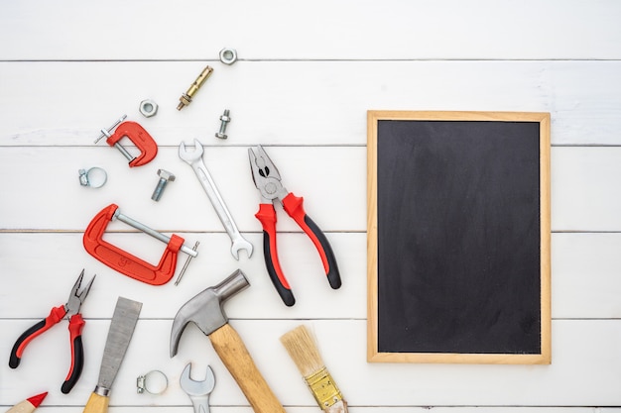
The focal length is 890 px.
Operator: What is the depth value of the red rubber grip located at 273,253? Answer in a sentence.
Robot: Its depth is about 98.7 centimetres.
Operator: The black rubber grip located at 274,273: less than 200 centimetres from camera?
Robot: yes
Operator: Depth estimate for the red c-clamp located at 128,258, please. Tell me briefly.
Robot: 100.9 centimetres.
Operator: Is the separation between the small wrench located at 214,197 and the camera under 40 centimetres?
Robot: no
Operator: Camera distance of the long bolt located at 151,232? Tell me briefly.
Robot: 100.5 centimetres from the camera.
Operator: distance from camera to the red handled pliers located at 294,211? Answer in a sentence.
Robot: I'd estimate 98.3 centimetres.
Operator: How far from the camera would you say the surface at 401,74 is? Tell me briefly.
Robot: Looks like 102.0 centimetres.
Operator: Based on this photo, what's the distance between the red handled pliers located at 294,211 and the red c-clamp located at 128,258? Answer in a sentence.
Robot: They're about 19.8 centimetres apart.
